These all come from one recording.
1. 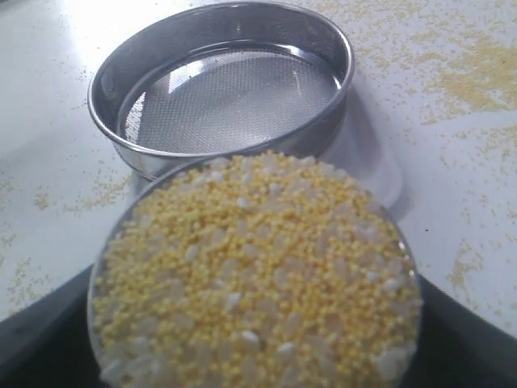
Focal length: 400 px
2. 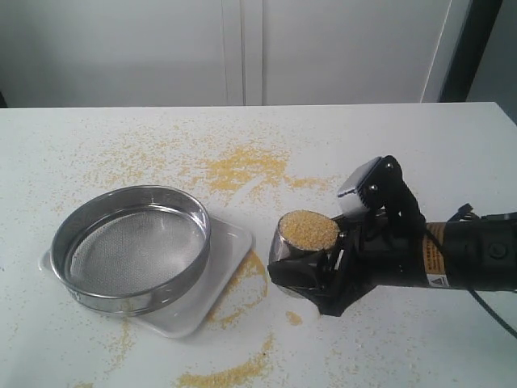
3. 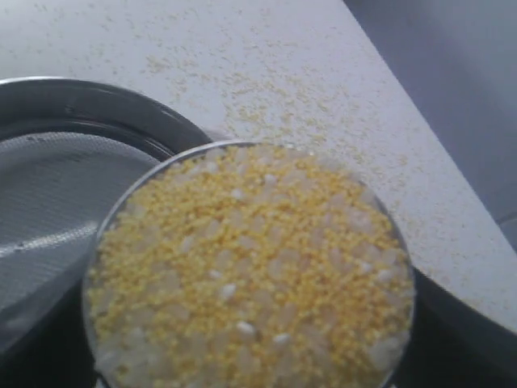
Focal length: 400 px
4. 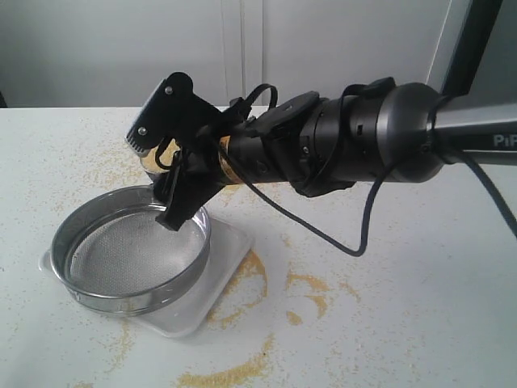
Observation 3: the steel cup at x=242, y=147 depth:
0.095 metres.
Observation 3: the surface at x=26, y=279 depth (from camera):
0.242 metres.
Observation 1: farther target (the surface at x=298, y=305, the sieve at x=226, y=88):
The sieve at x=226, y=88.
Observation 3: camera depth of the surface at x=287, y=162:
0.093 metres.
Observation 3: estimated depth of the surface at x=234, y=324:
0.068 metres.
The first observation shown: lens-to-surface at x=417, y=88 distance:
0.341 metres.
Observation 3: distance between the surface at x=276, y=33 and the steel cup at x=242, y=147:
0.433 metres.
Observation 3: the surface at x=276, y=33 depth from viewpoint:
0.493 metres.
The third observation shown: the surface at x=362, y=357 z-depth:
0.064 metres.
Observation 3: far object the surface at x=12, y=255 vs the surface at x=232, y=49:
The surface at x=232, y=49.
